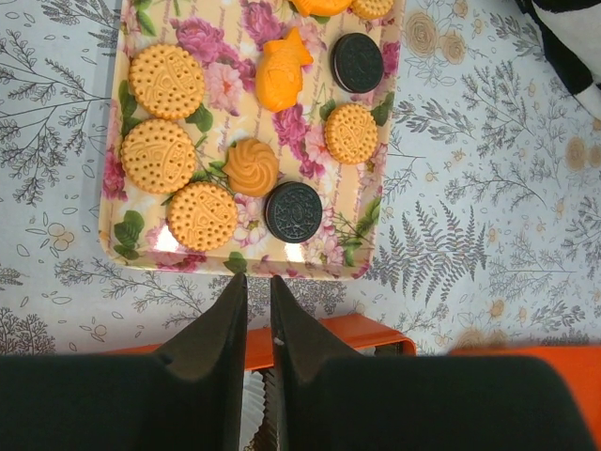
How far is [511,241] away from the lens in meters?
0.453

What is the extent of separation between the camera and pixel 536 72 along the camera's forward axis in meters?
0.453

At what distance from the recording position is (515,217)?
454 mm

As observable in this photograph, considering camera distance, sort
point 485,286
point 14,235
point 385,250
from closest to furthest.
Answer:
point 14,235 → point 385,250 → point 485,286

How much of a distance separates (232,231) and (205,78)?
108 mm

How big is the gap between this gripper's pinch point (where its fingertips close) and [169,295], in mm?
154

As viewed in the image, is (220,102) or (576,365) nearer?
(220,102)

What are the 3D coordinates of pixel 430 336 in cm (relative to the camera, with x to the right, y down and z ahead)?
(12.6, 10.9, 40.5)

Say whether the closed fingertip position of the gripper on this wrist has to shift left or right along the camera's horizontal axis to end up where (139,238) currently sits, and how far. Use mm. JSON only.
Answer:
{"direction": "left", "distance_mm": 93}

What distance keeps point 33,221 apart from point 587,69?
54.3cm

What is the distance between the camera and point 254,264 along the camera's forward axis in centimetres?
30.0

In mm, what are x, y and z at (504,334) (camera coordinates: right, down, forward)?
(223, 121, 460)

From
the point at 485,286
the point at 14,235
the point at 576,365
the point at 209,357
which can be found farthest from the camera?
the point at 576,365

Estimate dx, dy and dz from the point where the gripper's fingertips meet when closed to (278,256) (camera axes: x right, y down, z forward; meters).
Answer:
(-0.003, 0.004, 0.166)

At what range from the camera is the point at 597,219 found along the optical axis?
52.9 centimetres

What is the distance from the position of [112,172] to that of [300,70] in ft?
0.493

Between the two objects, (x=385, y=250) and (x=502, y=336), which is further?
(x=502, y=336)

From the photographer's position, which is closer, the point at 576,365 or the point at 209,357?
the point at 209,357

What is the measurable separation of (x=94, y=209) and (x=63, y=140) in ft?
0.153

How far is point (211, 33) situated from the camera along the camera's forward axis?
0.276 meters

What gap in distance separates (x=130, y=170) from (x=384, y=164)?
201 mm

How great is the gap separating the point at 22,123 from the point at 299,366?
0.808ft

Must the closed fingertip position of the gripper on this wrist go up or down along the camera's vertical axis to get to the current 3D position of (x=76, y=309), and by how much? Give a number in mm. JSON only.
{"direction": "down", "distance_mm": 34}

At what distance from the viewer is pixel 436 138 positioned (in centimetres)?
39.0

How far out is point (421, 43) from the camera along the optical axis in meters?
0.373

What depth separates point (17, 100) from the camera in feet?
0.740

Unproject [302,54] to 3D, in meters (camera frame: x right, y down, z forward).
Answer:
(0.001, -0.125, 0.297)
